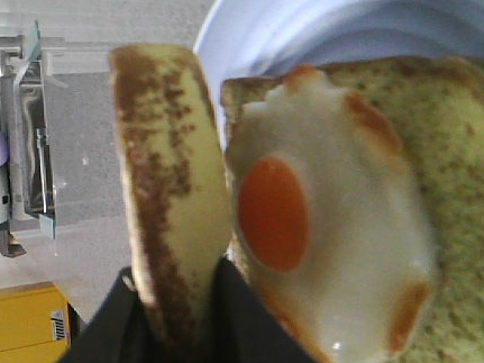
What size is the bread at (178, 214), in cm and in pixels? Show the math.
True size ≈ 5.5 cm
Endpoints: (159, 45), (194, 354)
Size in pixels = √((194 - 159)² + (354 - 45)²) = 311 px
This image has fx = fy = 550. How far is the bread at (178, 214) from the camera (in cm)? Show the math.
Depth = focal length · true size / size in pixels = 550 · 5.5 / 311 = 9.7 cm
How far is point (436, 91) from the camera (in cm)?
12.9
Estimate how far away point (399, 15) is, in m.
0.173
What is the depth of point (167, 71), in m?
0.101
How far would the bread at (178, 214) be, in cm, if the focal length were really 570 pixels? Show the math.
Depth = focal length · true size / size in pixels = 570 · 5.5 / 311 = 10.1 cm
